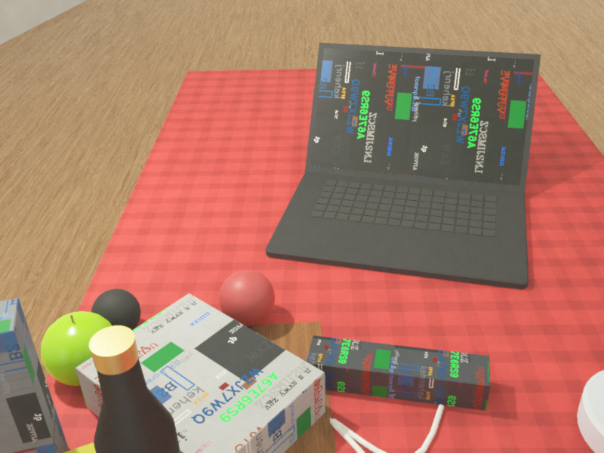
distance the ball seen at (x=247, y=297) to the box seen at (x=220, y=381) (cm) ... 13.4
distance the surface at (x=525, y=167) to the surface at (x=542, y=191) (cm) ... 5.5
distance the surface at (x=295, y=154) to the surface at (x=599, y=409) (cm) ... 68.8
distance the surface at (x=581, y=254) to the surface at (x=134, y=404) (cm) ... 67.1
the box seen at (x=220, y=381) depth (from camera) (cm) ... 65.0
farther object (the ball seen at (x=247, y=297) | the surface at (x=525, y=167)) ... surface at (x=525, y=167)
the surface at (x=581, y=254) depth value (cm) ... 90.8
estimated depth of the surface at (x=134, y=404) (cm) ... 46.6
